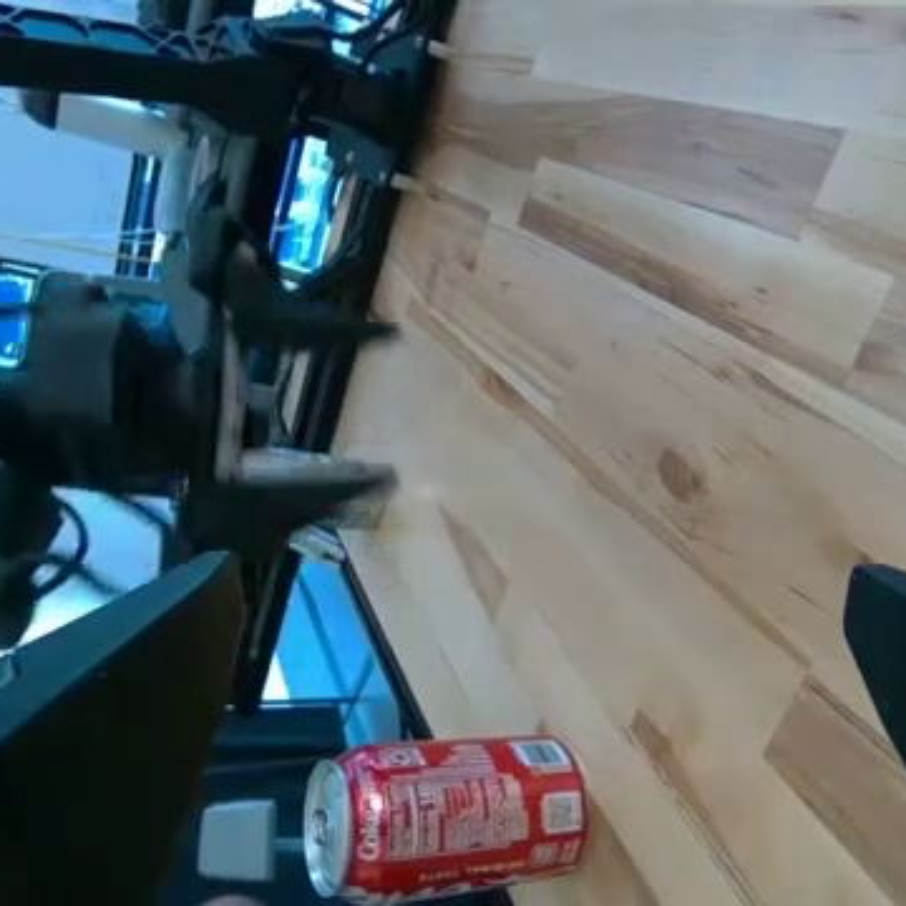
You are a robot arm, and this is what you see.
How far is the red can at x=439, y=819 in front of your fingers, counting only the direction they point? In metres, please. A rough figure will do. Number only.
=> 0.17
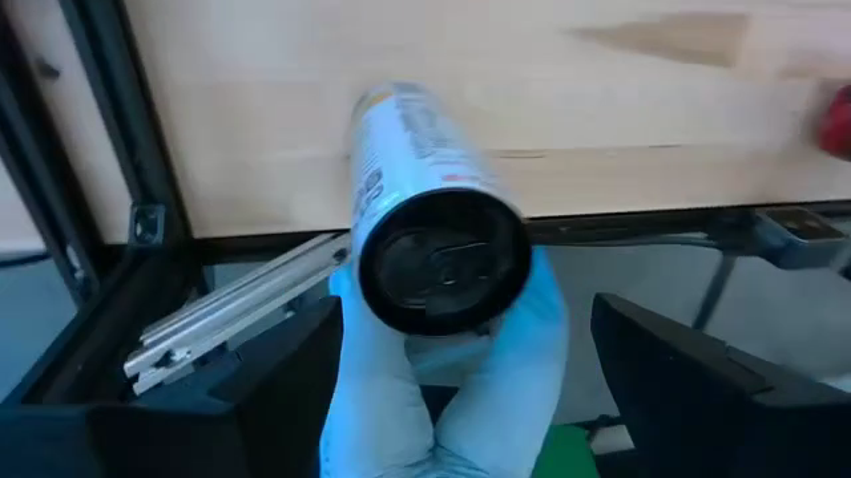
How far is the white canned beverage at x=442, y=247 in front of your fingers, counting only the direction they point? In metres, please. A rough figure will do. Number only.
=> 0.03
